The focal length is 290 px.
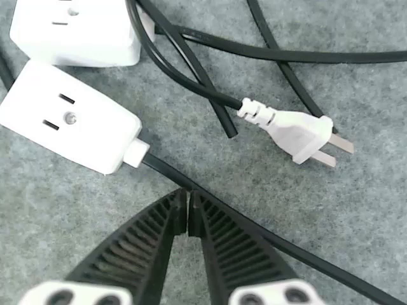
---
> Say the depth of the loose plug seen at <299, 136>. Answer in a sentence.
The loose plug seen at <299, 136> sits 4.9 inches from the camera.
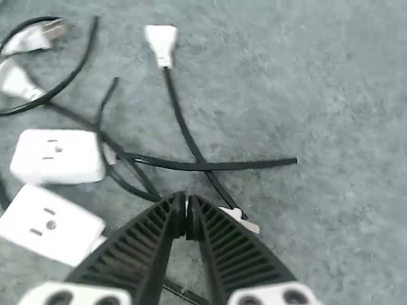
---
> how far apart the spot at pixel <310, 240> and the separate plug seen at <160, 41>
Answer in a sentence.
The segment joining the spot at pixel <310, 240> and the separate plug seen at <160, 41> has a length of 7.2 inches.
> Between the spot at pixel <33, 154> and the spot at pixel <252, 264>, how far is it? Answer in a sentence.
From the spot at pixel <252, 264> to the spot at pixel <33, 154> it is 5.8 inches.
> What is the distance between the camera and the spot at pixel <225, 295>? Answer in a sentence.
The spot at pixel <225, 295> sits 3.0 inches from the camera.
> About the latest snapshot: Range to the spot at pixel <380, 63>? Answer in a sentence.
The depth of the spot at pixel <380, 63> is 10.6 inches.
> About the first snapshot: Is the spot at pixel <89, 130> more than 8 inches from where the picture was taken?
No
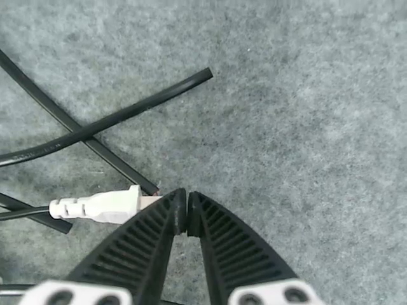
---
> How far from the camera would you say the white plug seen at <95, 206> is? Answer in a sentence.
From the look of it, the white plug seen at <95, 206> is 4.8 inches from the camera.
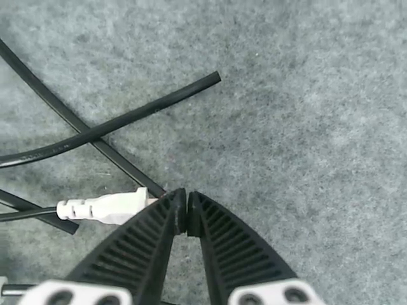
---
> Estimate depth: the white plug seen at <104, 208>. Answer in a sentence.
The distance between the lens and the white plug seen at <104, 208> is 4.8 inches.
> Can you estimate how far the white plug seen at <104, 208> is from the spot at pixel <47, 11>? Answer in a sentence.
A straight line from the spot at pixel <47, 11> to the white plug seen at <104, 208> would be 3.9 inches long.
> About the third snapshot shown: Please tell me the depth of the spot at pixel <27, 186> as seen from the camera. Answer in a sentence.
In camera coordinates, the spot at pixel <27, 186> has a depth of 5.5 inches.
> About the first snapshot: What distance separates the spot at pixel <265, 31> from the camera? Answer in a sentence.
The camera depth at the spot at pixel <265, 31> is 5.6 inches.
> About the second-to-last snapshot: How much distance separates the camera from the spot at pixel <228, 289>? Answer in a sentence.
From the look of it, the spot at pixel <228, 289> is 3.1 inches from the camera.
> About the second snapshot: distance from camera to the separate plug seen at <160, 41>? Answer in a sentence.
The range from the camera to the separate plug seen at <160, 41> is 8.8 inches.
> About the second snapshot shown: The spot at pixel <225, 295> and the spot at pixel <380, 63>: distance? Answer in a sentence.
Measured point to point, the spot at pixel <225, 295> and the spot at pixel <380, 63> are 10.8 inches apart.
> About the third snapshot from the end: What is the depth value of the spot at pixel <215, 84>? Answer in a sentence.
The image puts the spot at pixel <215, 84> at a depth of 9.1 inches.
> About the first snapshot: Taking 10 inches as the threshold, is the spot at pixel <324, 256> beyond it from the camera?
No
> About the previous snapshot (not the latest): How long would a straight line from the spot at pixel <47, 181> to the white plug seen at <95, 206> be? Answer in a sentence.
The spot at pixel <47, 181> and the white plug seen at <95, 206> are 1.4 inches apart.
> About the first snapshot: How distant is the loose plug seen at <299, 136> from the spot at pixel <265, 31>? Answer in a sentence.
The Euclidean distance from the spot at pixel <265, 31> to the loose plug seen at <299, 136> measures 2.3 inches.
